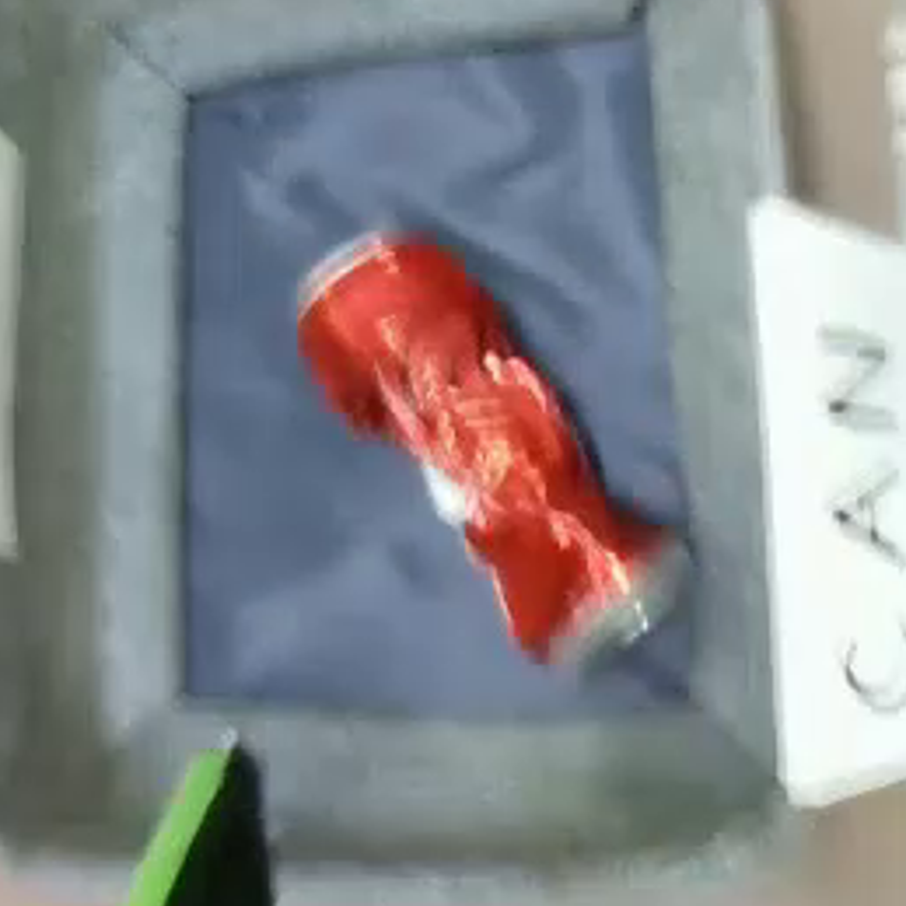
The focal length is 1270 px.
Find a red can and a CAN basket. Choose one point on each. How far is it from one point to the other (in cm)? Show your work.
Red can: at (484, 442), depth ≈ 33.8 cm
CAN basket: at (68, 330), depth ≈ 37.9 cm
Offset across the image ≈ 13.8 cm
Depth offset = 37.9 − 33.8 = 4.1 cm
Total distance = √(offset across the image² + depth offset²) = √(13.8² + 4.1²) = 14.4 cm
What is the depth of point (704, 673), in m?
0.354
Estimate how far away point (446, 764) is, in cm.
35.8
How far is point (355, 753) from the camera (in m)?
0.365
